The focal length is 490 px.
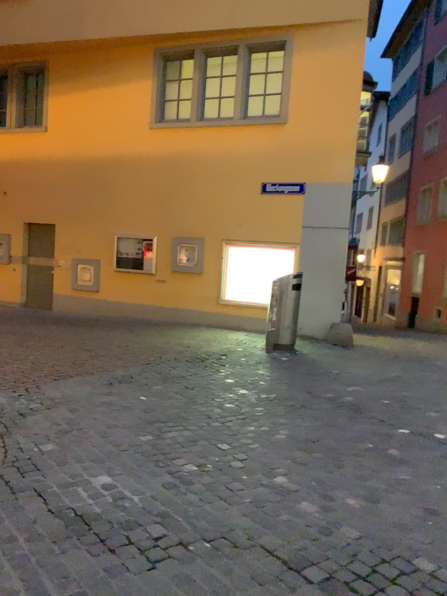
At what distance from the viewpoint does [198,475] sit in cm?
309

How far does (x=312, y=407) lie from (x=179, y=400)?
1268 mm

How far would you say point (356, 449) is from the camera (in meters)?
3.69

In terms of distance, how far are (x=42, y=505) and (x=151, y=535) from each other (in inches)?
25.6

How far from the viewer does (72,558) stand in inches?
85.7

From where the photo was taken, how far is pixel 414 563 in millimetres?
2297

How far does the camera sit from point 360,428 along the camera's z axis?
13.7 ft

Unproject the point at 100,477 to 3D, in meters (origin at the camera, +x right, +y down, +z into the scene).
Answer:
(-0.74, 1.12, 2.98)

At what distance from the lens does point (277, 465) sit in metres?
3.31

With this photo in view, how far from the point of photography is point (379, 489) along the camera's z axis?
304cm

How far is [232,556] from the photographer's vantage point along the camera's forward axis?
7.45 ft

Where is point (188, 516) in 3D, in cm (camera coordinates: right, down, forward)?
(-18, 118, 259)

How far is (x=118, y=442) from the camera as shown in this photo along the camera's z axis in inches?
139

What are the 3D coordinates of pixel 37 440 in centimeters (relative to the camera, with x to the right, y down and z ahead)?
(-131, 105, 349)
